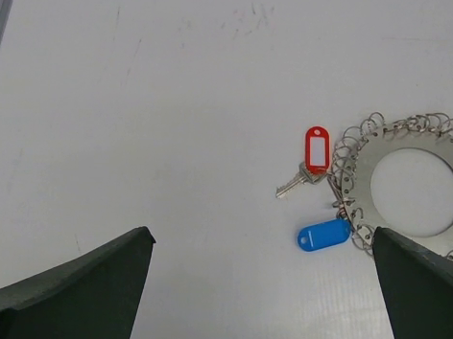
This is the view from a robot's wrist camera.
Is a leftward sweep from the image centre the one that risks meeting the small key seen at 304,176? no
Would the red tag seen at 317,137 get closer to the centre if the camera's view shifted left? no
